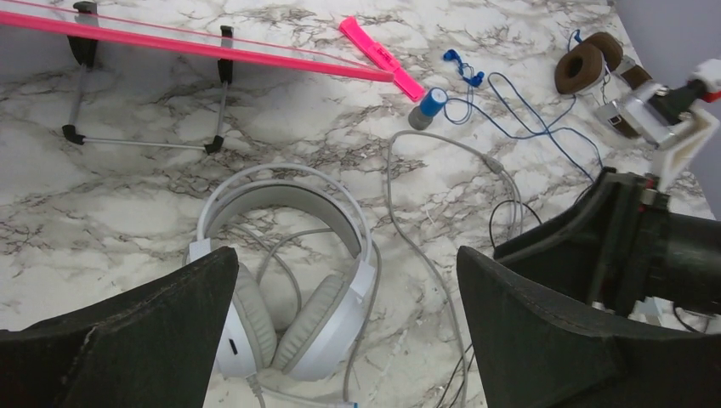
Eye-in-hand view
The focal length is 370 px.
Relative to the gripper, the small blue-grey cylinder at [430, 105] is on the right.
